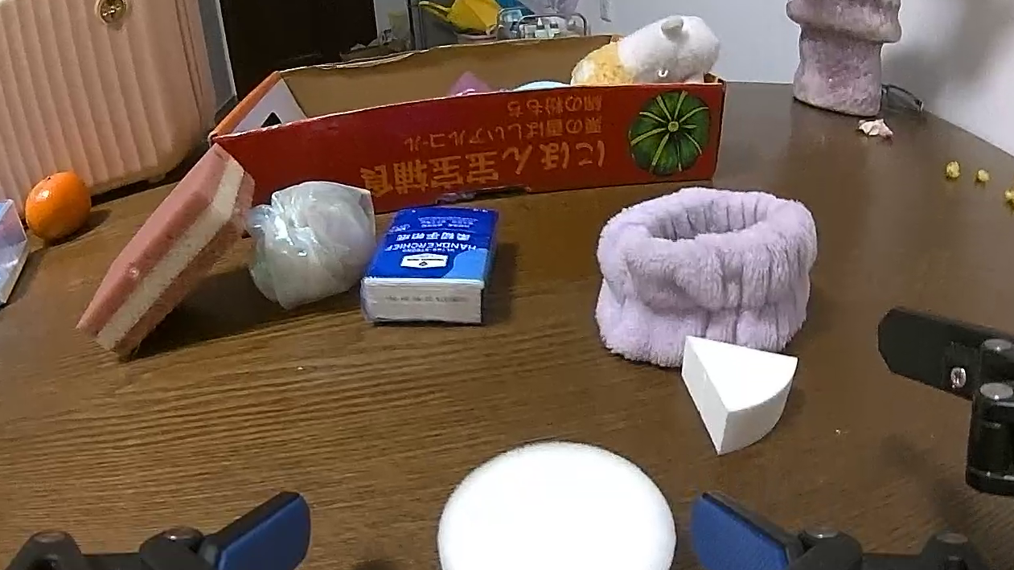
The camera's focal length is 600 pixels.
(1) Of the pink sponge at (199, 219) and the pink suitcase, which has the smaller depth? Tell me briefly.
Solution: The pink sponge, I think.
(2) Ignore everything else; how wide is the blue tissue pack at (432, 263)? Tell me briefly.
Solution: My estimate is 5.3cm.
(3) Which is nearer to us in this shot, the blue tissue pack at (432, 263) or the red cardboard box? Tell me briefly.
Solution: The blue tissue pack is the nearer one.
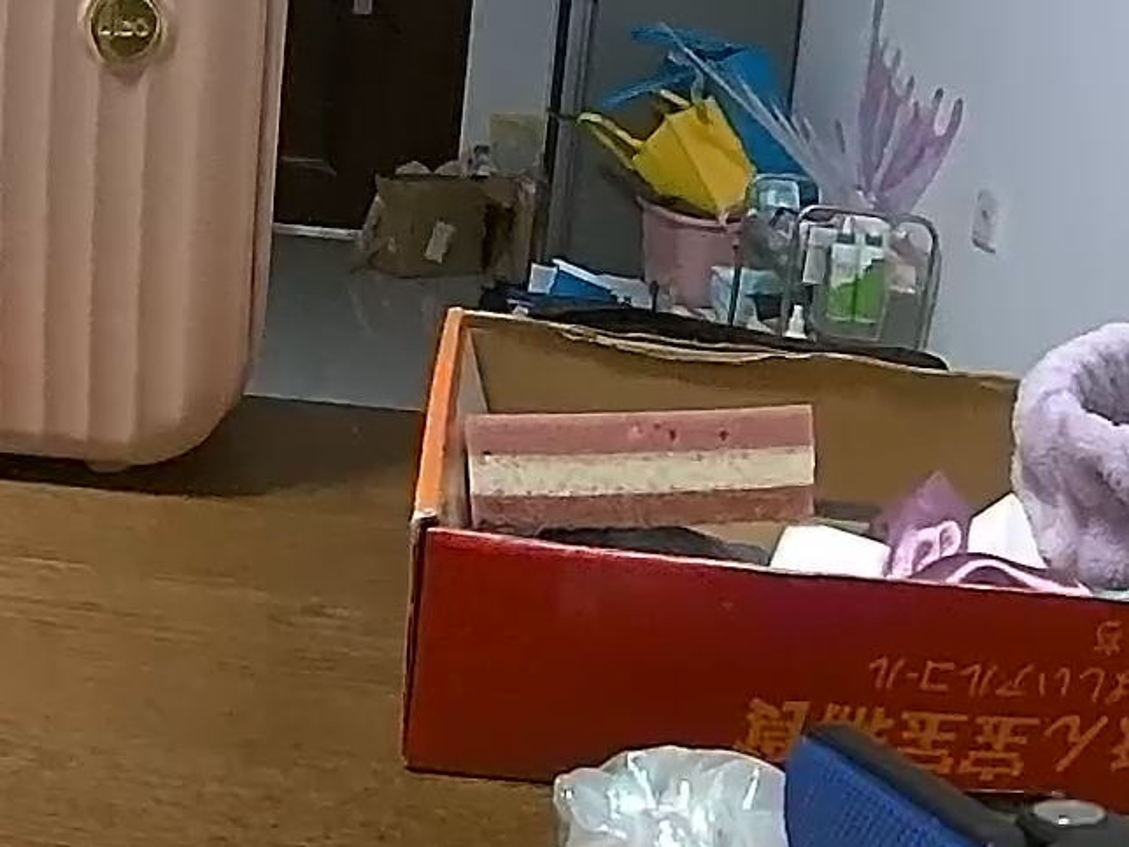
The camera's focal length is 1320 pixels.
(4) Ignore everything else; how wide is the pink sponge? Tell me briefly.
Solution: My estimate is 3.1cm.
